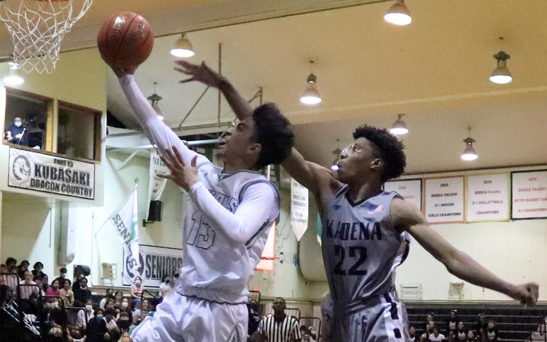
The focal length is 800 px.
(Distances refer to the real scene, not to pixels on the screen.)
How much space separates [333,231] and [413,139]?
16.1m

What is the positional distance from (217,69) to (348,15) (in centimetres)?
326

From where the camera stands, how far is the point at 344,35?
1236 cm

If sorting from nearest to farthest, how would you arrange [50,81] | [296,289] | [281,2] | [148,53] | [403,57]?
[148,53], [281,2], [403,57], [50,81], [296,289]

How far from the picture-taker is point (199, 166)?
3451mm

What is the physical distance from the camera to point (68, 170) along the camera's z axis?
15.2 metres

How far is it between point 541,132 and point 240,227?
16619 mm

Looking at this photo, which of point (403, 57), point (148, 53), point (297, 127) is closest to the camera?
point (148, 53)

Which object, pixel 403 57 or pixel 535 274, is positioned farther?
pixel 535 274

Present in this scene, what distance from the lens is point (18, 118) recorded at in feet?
48.0

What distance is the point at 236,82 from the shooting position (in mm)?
14305

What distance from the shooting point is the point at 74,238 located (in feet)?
54.5

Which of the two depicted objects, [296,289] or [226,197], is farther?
[296,289]

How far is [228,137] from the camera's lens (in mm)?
3455

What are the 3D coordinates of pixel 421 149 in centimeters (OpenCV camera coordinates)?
(371, -53, 1994)

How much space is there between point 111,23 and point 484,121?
603 inches

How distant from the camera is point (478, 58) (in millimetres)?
12055

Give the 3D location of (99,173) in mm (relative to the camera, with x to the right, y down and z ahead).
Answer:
(-3488, 42, 15969)

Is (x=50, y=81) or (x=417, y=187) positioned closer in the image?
(x=50, y=81)

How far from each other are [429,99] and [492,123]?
5489 millimetres

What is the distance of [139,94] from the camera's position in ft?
11.0

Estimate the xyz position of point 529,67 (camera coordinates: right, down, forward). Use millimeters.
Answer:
(3907, -1580, 12141)

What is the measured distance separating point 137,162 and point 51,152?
4.23 metres
